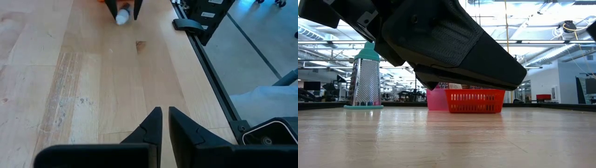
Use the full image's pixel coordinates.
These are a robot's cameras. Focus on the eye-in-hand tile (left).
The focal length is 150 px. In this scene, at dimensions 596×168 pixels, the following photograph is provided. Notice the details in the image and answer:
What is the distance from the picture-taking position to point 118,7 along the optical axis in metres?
0.250

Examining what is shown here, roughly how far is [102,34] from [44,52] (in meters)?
0.076

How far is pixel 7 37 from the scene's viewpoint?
175mm

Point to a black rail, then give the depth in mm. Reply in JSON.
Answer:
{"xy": [210, 70], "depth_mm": 218}

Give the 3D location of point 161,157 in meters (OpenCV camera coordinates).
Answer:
(0.010, 0.063, 0.132)

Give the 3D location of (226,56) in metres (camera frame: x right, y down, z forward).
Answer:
(0.878, -0.330, 1.711)

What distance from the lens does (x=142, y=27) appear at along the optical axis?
0.801ft

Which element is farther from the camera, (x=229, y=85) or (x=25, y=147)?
(x=229, y=85)

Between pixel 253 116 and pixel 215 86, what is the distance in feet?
1.296

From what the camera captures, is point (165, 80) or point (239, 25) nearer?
point (165, 80)

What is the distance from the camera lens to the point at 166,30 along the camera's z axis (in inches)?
9.95

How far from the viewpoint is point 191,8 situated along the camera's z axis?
46.1 cm

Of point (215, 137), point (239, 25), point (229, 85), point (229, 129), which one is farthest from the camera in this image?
point (239, 25)

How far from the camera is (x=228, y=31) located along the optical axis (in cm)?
208.8

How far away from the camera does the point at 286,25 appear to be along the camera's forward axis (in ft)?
8.771

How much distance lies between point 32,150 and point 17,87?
6.5 cm

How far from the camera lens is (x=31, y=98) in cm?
13.9

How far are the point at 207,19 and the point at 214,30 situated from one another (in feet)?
0.196
